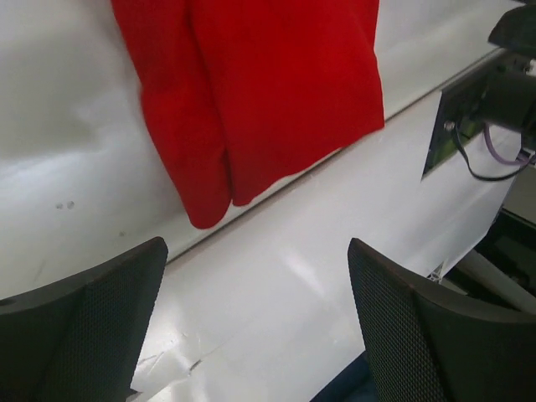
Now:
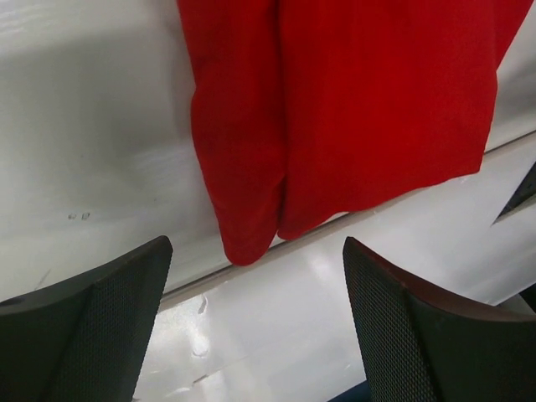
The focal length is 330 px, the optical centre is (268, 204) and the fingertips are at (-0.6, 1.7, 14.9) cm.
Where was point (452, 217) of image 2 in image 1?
[383, 175]
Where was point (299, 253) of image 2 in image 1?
[255, 221]
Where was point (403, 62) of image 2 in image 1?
[294, 47]
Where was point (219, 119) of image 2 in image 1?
[164, 107]
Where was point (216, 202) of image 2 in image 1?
[175, 180]
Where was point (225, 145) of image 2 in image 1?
[173, 128]
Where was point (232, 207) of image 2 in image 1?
[189, 180]
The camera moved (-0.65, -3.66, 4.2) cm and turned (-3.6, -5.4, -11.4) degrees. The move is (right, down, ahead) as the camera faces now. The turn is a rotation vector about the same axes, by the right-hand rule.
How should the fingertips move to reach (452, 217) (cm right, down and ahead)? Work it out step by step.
In image 1: (383, 175)
Lens distortion: small
With the camera's turn undone = (383, 175) rotated by (3.6, 5.4, 11.4) degrees = (426, 180)
Disparity in y = 180 - 217 = -37 px
Pixels from centre = 180 - 204 = -24 px
Depth = (focal length · move down - pixels from centre · move ahead) / disparity = (330 · (-3.66) - (-24) · 4.2) / (-37) = (-1207.8 - (-100.8)) / (-37) = -1107 / (-37) = 29.9 cm
Right of the camera ≈ 16.9 cm
Down from the camera ≈ 1.2 cm
Offset = (right, down, depth) - fingertips = (16.9, 1.2, 29.9) - (-0.6, 1.7, 14.9) = (17.5, -0.5, 15.0) cm
Between the fingers? no
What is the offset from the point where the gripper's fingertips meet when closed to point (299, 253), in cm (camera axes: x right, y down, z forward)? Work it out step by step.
In image 1: (255, 221)
Lens distortion: small
With the camera's turn undone = (255, 221) rotated by (3.6, 5.4, 11.4) degrees = (285, 201)
Disparity in y = 201 - 253 = -52 px
Pixels from centre = 201 - 204 = -3 px
Depth = (focal length · move down - pixels from centre · move ahead) / disparity = (330 · (-3.66) - (-3) · 4.2) / (-52) = (-1207.8 - (-12.6)) / (-52) = -1195.2 / (-52) = 23.0 cm
Right of the camera = (x - centre x) · depth / focal length = (299 - 268) · 23.0 / 330 = 2.2 cm
Down from the camera = (y - centre y) · depth / focal length = (253 - 204) · 23.0 / 330 = 3.4 cm
Offset = (right, down, depth) - fingertips = (2.2, 3.4, 23.0) - (-0.6, 1.7, 14.9) = (2.8, 1.7, 8.1) cm
Between the fingers? no
